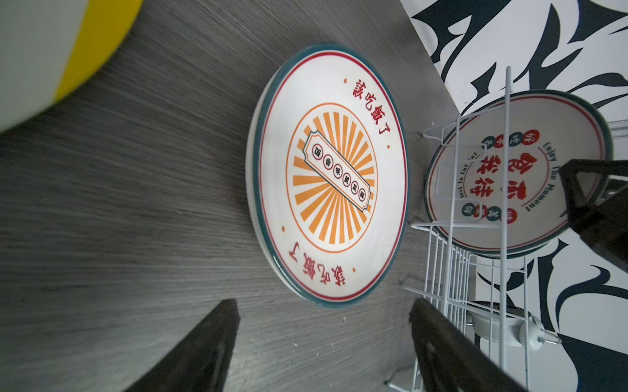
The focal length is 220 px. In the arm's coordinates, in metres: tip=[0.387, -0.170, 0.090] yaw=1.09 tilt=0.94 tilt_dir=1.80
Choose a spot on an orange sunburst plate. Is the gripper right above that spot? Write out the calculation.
Orange sunburst plate: at (329, 176)
Going straight down, the gripper lands at: (320, 312)
Gap right in the picture ≈ 0.072 m
Gap up in the picture ≈ 0.068 m
Picture right, in the arm's axes = (cos(yaw), sin(yaw)) = (cos(1.09), sin(1.09)) = (0.462, 0.887)
Picture up, in the arm's axes = (-sin(yaw), cos(yaw)) = (-0.887, 0.462)
Move = gap right * picture right + gap up * picture up = 0.072 * (0.462, 0.887) + 0.068 * (-0.887, 0.462) = (-0.027, 0.095) m
New position = tip + move = (0.387, -0.170) + (-0.027, 0.095) = (0.360, -0.075) m
Length of the move = sqrt((-0.027)^2 + 0.095^2) = 0.099 m
Lined up (within 0.02 m)? 0.099 >= 0.02, so no
